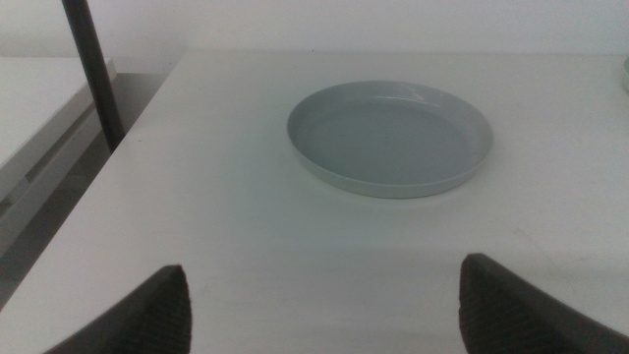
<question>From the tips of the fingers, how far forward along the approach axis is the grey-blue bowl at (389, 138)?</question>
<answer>around 30.6 cm</answer>
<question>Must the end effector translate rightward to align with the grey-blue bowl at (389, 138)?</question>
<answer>yes</answer>
